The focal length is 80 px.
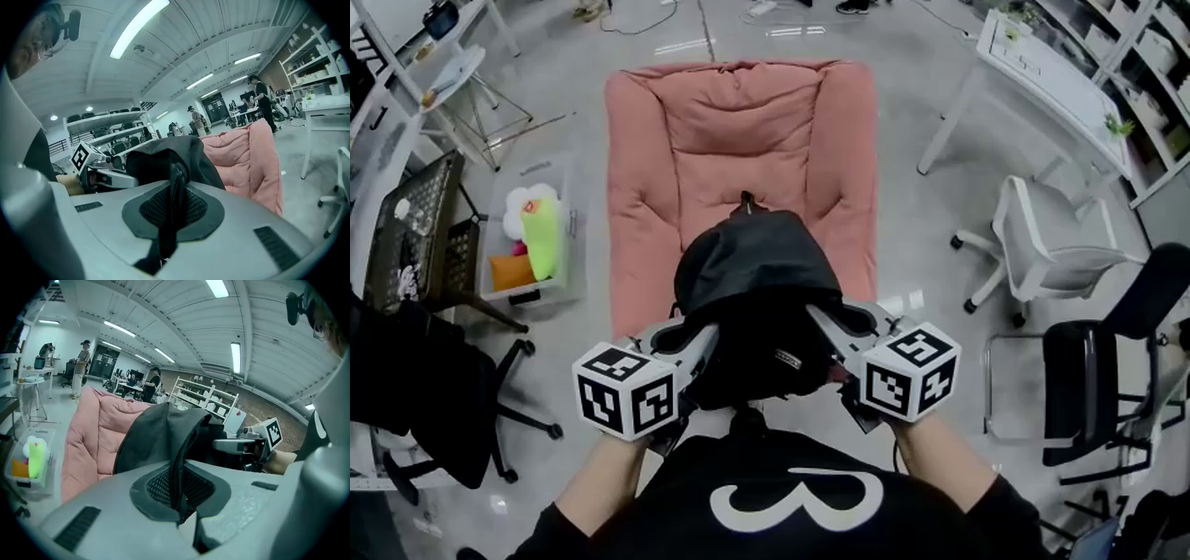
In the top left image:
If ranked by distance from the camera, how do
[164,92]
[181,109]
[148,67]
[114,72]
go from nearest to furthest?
[114,72] → [148,67] → [164,92] → [181,109]

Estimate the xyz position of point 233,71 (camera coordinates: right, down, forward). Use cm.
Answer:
(332.3, -386.1, 333.4)

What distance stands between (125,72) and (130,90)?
2.979ft

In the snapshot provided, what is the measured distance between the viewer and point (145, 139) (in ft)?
7.16

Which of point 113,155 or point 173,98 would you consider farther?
point 173,98

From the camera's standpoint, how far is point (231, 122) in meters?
3.87

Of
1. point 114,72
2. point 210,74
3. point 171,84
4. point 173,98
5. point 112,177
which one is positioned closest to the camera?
point 112,177

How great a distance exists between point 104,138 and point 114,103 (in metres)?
1.61

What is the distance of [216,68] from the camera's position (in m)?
2.91

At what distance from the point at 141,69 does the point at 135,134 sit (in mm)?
1984

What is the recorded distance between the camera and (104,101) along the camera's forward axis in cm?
203.7

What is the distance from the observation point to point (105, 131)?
1.58 metres

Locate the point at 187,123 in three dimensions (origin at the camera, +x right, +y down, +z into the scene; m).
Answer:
(0.770, -0.977, 5.097)

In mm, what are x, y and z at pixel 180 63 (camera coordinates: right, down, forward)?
(153, -2229, 1946)

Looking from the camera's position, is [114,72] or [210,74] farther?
[210,74]

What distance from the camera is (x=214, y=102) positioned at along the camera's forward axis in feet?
17.29

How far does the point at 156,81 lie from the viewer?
250.1cm

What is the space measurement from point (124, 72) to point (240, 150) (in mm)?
2903

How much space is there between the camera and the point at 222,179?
1.706 ft

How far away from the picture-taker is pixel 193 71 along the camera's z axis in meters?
2.80

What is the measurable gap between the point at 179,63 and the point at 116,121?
248.5 cm

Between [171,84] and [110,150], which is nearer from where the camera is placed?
[110,150]

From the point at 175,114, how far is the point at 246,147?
511.6 cm
